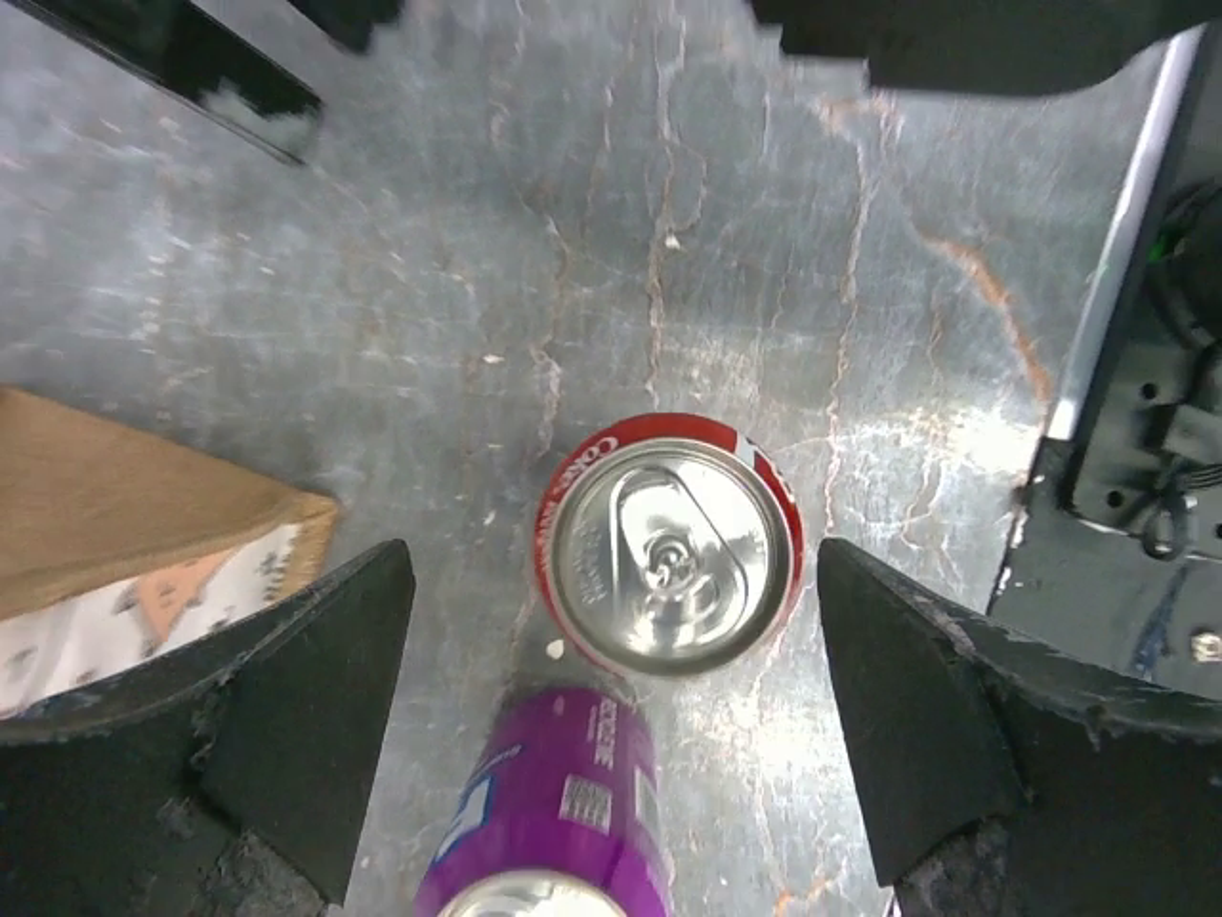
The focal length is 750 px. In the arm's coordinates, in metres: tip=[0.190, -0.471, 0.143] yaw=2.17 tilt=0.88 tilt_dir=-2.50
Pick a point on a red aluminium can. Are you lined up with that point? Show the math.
Red aluminium can: pixel (669, 526)
Spot straight below the gripper: (615, 542)
Offset right in the picture ~ 0.012 m
Offset up in the picture ~ 0.004 m
Picture right, in the arm's axes = (cos(yaw), sin(yaw)) = (cos(2.17), sin(2.17)) = (-0.564, 0.826)
Picture up, in the arm's axes = (-sin(yaw), cos(yaw)) = (-0.826, -0.564)
Move = offset right * picture right + offset up * picture up = 0.012 * (-0.564, 0.826) + 0.004 * (-0.826, -0.564) = (-0.010, 0.008) m
New position = tip + move = (0.190, -0.471) + (-0.010, 0.008) = (0.180, -0.463) m
Length of the move = sqrt((-0.010)**2 + 0.008**2) = 0.013 m
Lined up (within 0.02 m)? 0.013 < 0.02, so yes
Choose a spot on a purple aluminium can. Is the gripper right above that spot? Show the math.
Purple aluminium can: pixel (554, 835)
Spot straight below the gripper: (615, 542)
Offset right in the picture ~ -0.015 m
Offset up in the picture ~ -0.072 m
Picture right, in the arm's axes = (cos(yaw), sin(yaw)) = (cos(2.17), sin(2.17)) = (-0.564, 0.826)
Picture up, in the arm's axes = (-sin(yaw), cos(yaw)) = (-0.826, -0.564)
Move = offset right * picture right + offset up * picture up = -0.015 * (-0.564, 0.826) + (-0.072) * (-0.826, -0.564) = (0.068, 0.028) m
New position = tip + move = (0.190, -0.471) + (0.068, 0.028) = (0.258, -0.443) m
Length of the move = sqrt(0.068**2 + 0.028**2) = 0.074 m
Lined up (within 0.02 m)? 0.074 >= 0.02, so no
